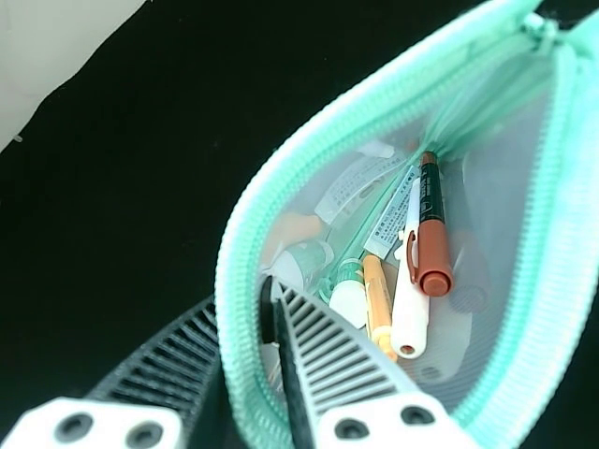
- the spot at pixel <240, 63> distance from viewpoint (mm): 272
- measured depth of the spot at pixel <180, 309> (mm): 290
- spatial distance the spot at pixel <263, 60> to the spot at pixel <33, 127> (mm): 187
